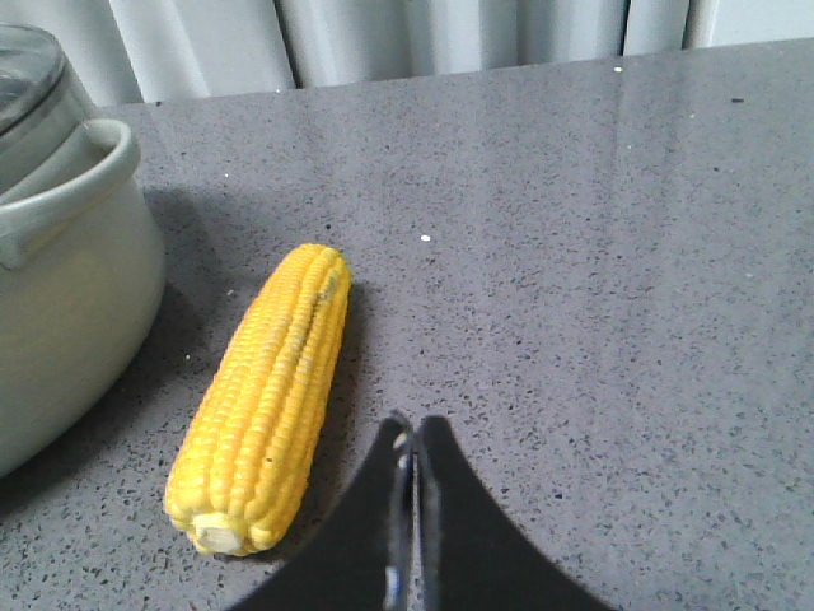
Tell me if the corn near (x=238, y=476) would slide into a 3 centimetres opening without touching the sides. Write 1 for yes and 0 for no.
0
